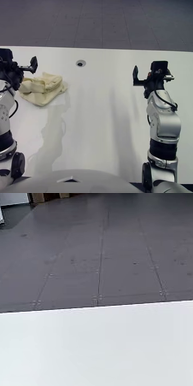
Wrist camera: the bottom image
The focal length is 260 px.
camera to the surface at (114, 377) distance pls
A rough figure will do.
34 centimeters
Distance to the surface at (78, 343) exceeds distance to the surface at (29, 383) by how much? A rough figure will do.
7 centimeters
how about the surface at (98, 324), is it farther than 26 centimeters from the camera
Yes
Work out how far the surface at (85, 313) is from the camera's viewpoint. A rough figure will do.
51 centimeters
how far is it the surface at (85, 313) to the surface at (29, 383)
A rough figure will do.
19 centimeters
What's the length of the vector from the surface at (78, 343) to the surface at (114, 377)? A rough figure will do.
10 centimeters
